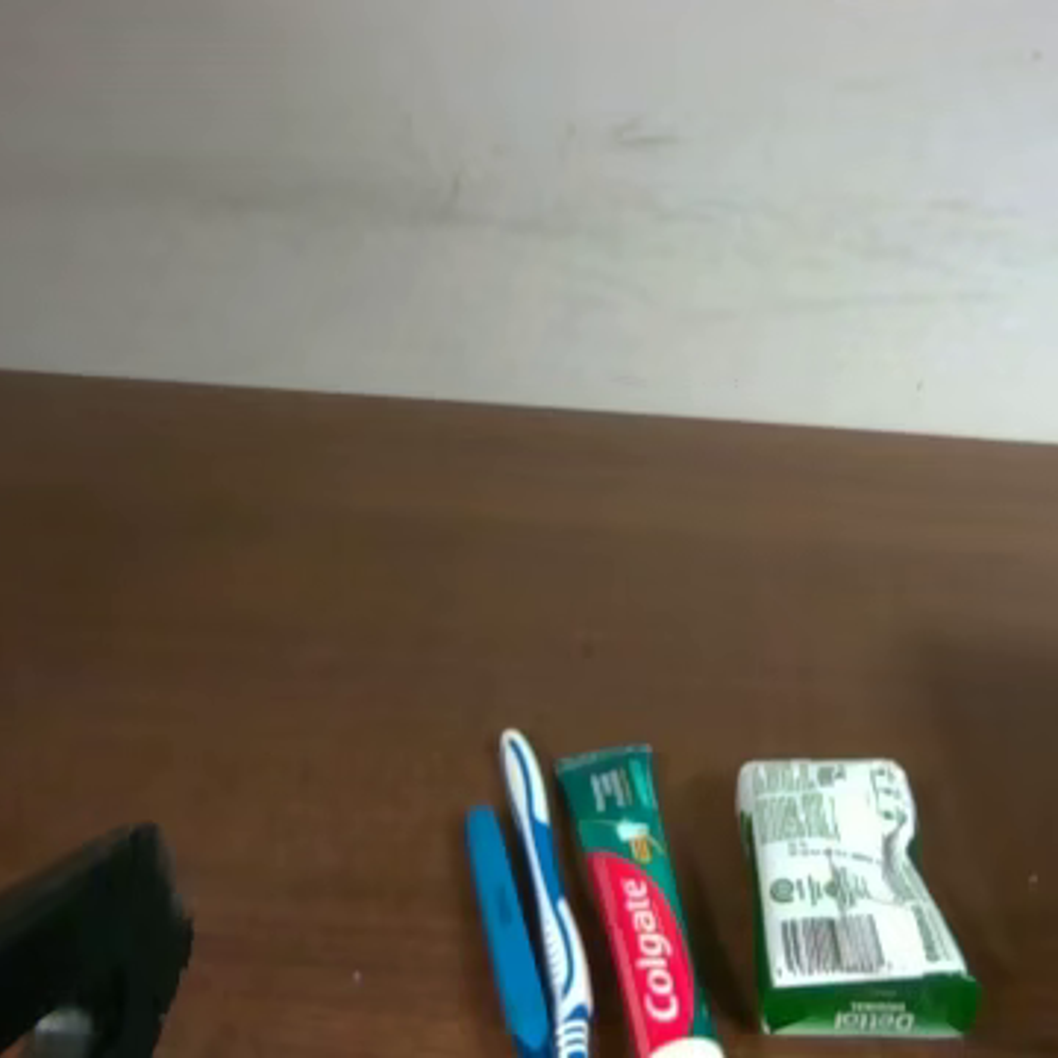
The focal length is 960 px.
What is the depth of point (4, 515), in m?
0.479
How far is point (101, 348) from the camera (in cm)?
63.9
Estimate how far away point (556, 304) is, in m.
0.605
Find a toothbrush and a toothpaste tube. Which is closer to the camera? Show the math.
Toothbrush: at (571, 1000), depth ≈ 25.1 cm
Toothpaste tube: at (603, 777), depth ≈ 32.8 cm
Depths: 25.1 < 32.8
Answer: toothbrush
